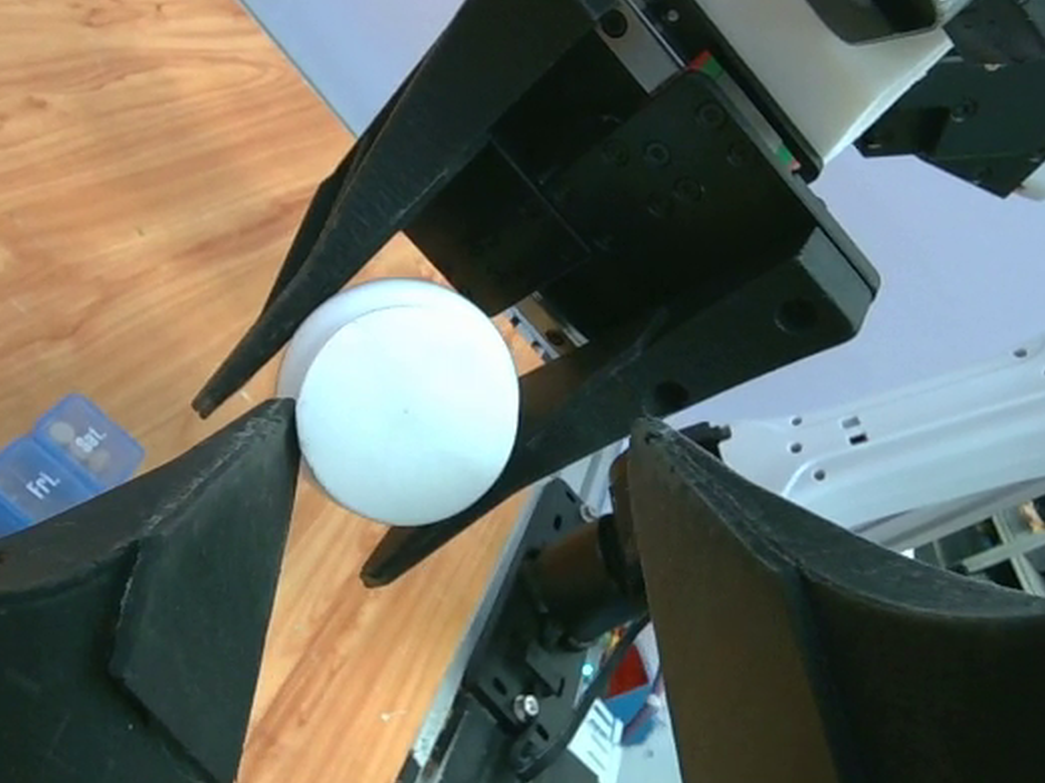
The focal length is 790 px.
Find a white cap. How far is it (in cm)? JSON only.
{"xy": [398, 370], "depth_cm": 13.5}
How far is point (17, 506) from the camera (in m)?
0.274
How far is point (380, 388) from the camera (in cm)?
13.5
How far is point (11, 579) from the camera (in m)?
0.065
